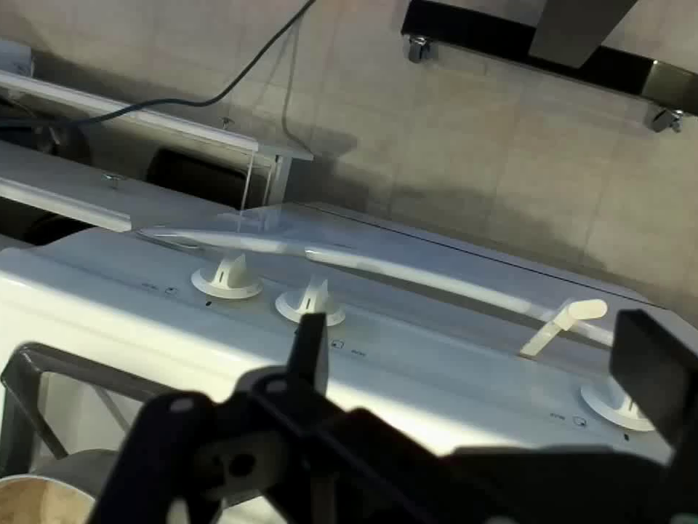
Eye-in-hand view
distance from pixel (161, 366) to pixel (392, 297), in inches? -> 9.1
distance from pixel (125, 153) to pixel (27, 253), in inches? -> 29.2
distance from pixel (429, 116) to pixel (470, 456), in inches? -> 48.5
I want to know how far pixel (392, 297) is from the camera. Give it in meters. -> 0.534
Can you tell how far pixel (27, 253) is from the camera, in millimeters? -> 448
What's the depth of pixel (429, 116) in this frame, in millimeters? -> 1254
